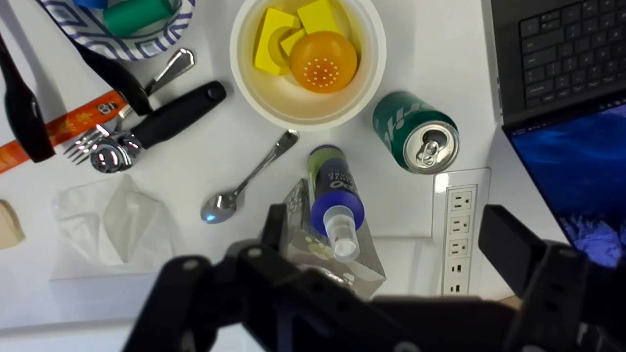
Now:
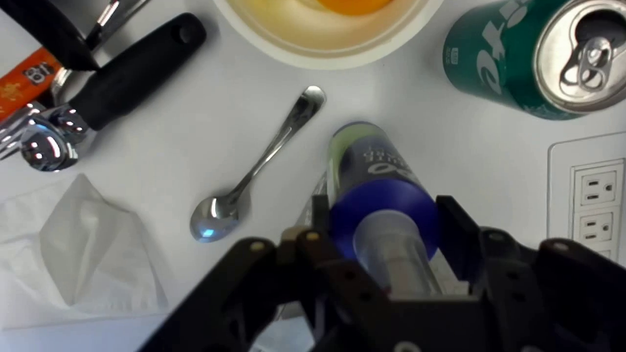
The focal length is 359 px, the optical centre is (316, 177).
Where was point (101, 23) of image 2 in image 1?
[156, 79]
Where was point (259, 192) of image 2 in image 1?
[250, 193]
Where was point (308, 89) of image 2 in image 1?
[289, 130]
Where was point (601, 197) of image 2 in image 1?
[463, 206]
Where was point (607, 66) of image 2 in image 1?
[436, 154]
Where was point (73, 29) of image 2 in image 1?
[137, 82]
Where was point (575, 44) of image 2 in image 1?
[422, 143]
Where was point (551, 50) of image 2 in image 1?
[412, 144]
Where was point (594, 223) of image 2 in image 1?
[458, 222]
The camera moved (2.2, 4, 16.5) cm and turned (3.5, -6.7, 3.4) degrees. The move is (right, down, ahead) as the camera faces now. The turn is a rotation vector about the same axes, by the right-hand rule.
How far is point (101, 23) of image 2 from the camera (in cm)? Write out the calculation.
Same point in image 1: (156, 79)
Lens distortion: small
Without the rotation = (156, 79) rotated by (-3.5, 6.7, -3.4) degrees = (201, 114)
Shift in x = 201 − 101 = 100 px
Pixels from centre = 201 − 316 = -115 px
Depth = (focal length × move right − pixels from centre × move ahead) / shift = (359 × 2.2 − (-115) × 16.5) / 100 = (789.8 − (-1897.5)) / 100 = 2687.3 / 100 = 26.9 cm
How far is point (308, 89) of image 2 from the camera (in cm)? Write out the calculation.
Same point in image 1: (289, 130)
Lens distortion: small
Without the rotation = (289, 130) rotated by (-3.5, 6.7, -3.4) degrees = (329, 153)
Shift in y = 153 − 89 = 64 px
Pixels from centre = 153 − 177 = -24 px
Depth = (focal length × move down − pixels from centre × move ahead) / shift = (359 × 4 − (-24) × 16.5) / 64 = (1436 − (-396)) / 64 = 1832 / 64 = 28.6 cm
